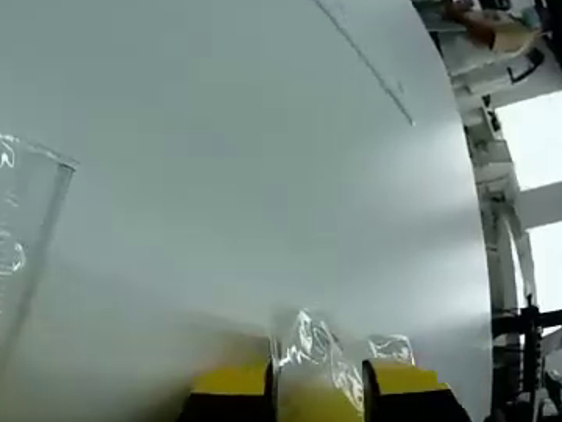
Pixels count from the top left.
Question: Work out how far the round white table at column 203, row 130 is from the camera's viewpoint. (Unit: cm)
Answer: Somewhere near 13.3 cm.

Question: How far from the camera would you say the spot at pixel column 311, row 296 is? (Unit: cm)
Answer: It's 16.1 cm away.

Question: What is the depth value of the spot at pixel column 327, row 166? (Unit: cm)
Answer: 19.8 cm from the camera.

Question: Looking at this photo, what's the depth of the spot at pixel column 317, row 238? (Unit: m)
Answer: About 0.176 m.

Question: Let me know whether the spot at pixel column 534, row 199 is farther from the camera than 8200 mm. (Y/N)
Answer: N

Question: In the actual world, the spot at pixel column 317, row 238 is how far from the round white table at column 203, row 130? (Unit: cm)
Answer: Just about 8.3 cm.

